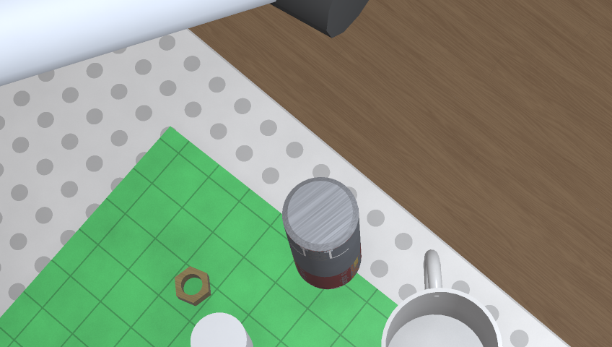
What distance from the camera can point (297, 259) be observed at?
34.00 inches

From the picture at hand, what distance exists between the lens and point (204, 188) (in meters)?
0.960

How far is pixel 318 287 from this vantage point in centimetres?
92.2

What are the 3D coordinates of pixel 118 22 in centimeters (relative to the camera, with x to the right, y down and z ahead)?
(-10.2, -8.3, 64.4)

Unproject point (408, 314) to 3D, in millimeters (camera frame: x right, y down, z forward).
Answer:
(76, 106, 881)

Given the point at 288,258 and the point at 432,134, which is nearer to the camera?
the point at 288,258

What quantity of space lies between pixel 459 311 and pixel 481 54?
3.265 feet

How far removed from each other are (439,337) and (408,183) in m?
0.866

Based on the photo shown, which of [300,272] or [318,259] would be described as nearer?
[318,259]

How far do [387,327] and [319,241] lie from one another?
8.2 centimetres

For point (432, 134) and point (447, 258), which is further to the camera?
point (432, 134)

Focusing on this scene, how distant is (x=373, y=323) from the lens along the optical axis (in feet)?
3.013

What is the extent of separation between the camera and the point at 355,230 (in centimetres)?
81.1

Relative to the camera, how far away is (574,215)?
1.735m

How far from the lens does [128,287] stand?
0.939 metres

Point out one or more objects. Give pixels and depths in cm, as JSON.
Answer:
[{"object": "can", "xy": [323, 232], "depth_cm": 80.4}, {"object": "mug", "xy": [440, 316], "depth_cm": 91.3}]

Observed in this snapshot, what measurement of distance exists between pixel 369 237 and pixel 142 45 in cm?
25.6

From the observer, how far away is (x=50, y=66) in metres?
0.641
